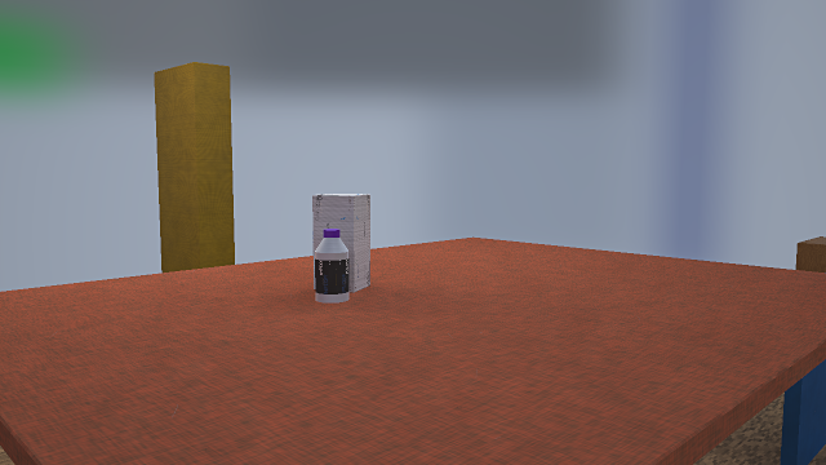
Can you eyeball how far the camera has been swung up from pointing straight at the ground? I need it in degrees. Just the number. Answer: 84
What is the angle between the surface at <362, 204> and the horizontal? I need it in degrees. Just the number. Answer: 90
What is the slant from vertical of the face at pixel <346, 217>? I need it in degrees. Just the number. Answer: 0
